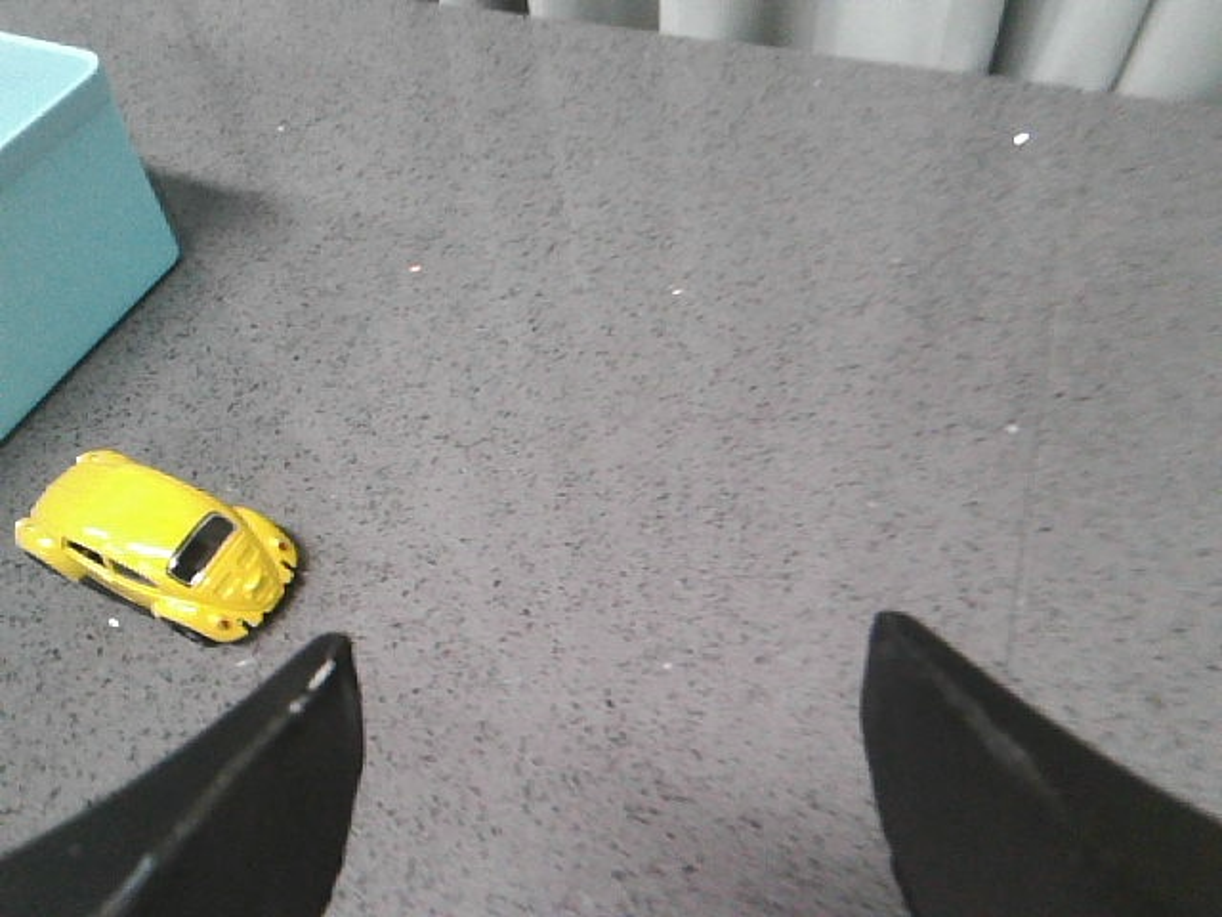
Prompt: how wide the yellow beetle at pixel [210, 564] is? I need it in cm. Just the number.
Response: 4.6

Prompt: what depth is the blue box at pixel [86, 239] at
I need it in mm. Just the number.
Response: 398

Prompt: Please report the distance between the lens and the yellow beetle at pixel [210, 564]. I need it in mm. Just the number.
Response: 320

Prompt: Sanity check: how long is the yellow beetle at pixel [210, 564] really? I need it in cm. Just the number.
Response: 9.6

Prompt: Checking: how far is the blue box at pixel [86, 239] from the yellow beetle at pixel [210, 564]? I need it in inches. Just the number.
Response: 6.7

